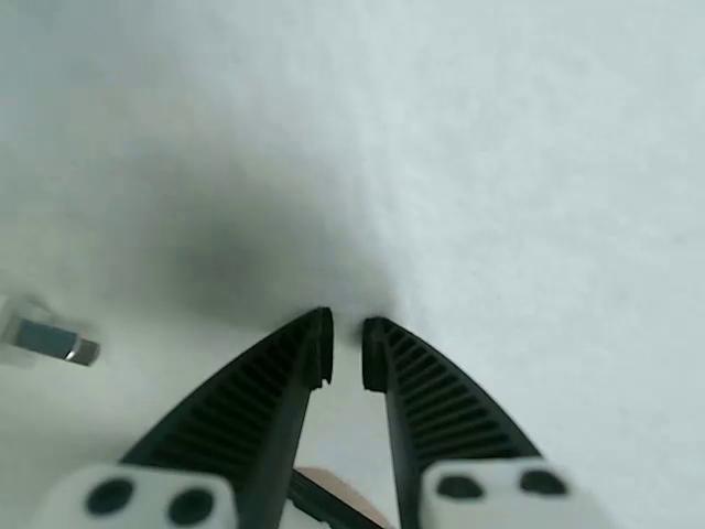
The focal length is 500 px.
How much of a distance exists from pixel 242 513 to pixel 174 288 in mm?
61

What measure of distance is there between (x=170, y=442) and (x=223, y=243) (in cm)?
4.4

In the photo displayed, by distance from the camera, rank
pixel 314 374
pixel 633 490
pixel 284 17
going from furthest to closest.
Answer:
pixel 633 490
pixel 314 374
pixel 284 17

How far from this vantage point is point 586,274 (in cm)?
10.9

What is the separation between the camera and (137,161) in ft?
0.333

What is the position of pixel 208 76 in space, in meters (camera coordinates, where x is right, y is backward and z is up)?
(-0.029, -0.092, 0.035)

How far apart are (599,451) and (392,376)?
75mm

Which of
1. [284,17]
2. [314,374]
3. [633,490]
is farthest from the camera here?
[633,490]

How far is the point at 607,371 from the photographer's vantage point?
0.123 m

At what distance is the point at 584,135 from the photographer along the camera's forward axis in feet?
0.307

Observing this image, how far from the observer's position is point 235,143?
0.322 feet

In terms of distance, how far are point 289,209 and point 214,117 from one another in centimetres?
2.3

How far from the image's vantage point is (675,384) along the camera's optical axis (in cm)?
12.4

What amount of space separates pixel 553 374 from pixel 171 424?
0.292 ft

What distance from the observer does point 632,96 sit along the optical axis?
0.090m

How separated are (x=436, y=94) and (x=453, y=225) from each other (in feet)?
0.089

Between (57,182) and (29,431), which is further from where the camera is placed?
(29,431)

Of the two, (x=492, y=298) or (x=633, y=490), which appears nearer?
(x=492, y=298)

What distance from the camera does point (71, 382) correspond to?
0.135 metres

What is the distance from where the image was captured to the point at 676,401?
127 millimetres

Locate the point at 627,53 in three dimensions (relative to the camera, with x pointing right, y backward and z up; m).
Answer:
(0.046, -0.086, 0.037)

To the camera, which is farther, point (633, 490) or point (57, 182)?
point (633, 490)

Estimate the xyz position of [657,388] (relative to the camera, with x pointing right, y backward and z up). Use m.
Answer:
(0.073, -0.125, -0.031)
